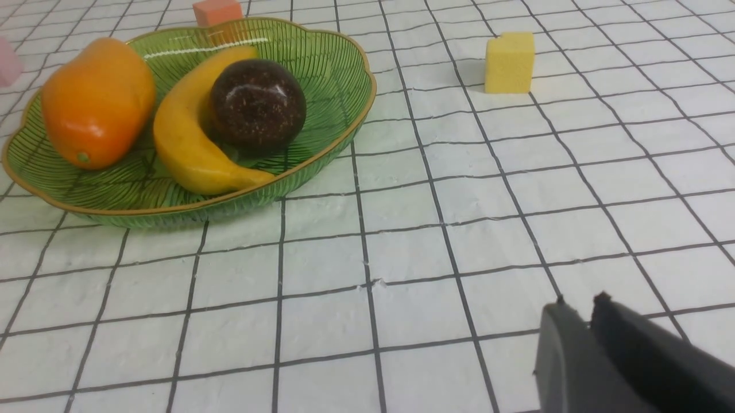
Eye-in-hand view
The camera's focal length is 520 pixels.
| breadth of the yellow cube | 3.5 cm |
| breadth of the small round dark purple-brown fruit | 6.2 cm |
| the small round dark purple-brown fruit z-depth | 33.1 cm |
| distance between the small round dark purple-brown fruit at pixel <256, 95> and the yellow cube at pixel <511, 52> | 19.0 cm |
